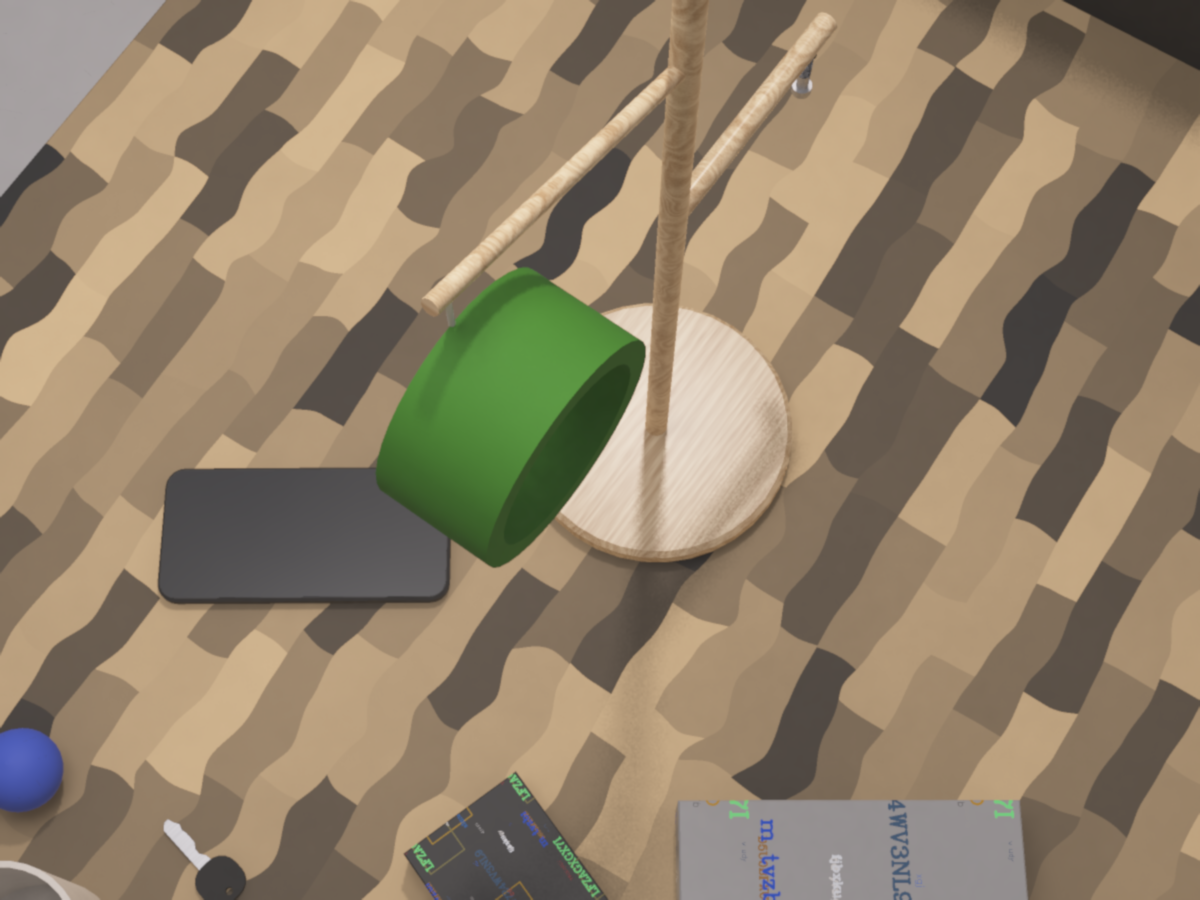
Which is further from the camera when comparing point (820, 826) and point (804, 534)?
point (804, 534)

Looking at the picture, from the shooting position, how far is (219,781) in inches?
36.73

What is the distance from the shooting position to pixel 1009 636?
3.148 feet

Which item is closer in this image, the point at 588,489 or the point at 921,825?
the point at 921,825

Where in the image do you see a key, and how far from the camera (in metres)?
(211, 869), 0.914 metres

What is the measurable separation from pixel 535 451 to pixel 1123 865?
0.498 m

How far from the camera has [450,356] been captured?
58.4cm

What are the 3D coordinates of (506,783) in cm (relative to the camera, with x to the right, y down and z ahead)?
(-4.8, 17.1, 90.5)

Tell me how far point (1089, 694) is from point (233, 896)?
0.464 meters

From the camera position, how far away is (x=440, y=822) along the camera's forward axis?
0.925m

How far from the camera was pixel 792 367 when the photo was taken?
3.327 ft

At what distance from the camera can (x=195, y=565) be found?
0.965 metres

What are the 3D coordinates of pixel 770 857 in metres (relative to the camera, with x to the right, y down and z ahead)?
(0.085, 0.204, 0.883)

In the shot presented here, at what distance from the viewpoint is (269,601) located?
960 millimetres

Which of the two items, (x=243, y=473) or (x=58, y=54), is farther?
(x=58, y=54)

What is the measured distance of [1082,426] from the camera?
100.1 centimetres

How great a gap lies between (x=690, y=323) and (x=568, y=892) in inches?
12.84

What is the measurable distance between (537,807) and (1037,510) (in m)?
0.325
